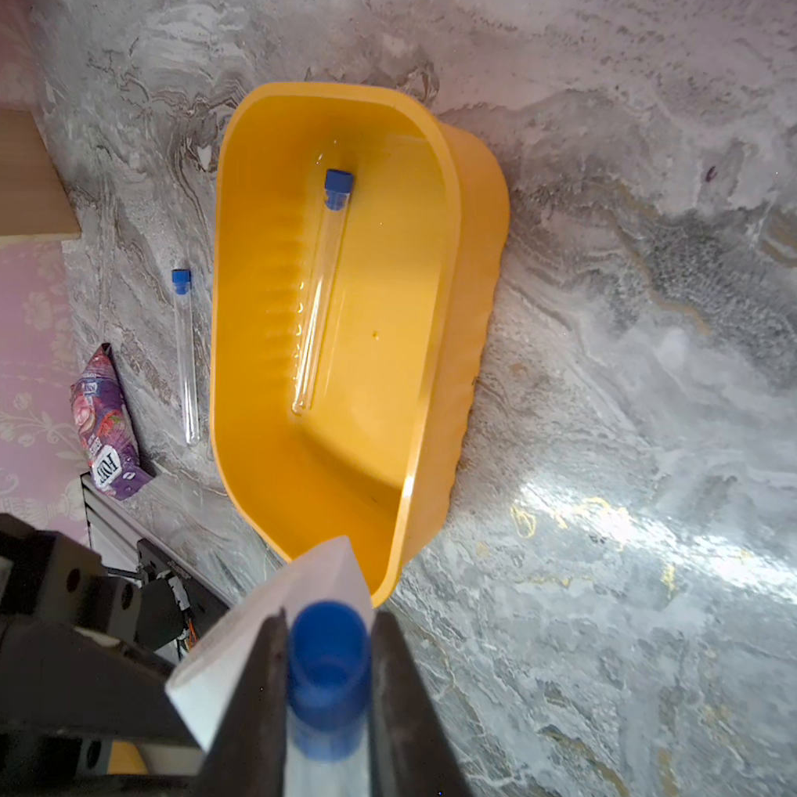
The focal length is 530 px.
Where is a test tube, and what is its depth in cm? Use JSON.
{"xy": [339, 182], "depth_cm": 30.6}
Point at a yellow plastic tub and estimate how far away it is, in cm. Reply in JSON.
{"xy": [349, 469], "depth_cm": 35.5}
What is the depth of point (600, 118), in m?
0.215
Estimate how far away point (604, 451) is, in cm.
23.6
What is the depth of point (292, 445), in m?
0.378
